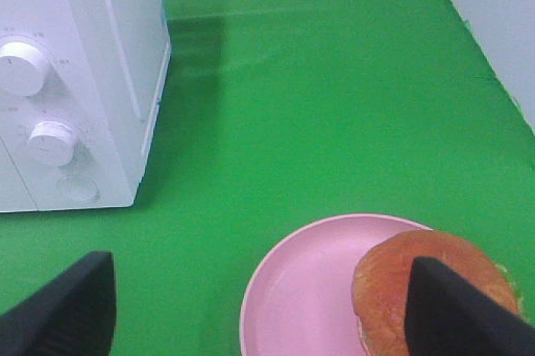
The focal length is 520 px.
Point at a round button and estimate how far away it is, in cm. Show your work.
Pixel: (19, 68)
Edge pixels: (8, 92), (32, 44)
Size in the image = sqrt((32 - 8)^2 + (92 - 44)^2) = 54 px
Real size ≈ 4.0 cm
Depth = focal length * real size / size in the image = 520 * 4.0 / 54 = 38.5 cm
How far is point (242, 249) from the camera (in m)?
0.470
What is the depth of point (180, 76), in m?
0.671
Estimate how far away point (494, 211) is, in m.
0.489
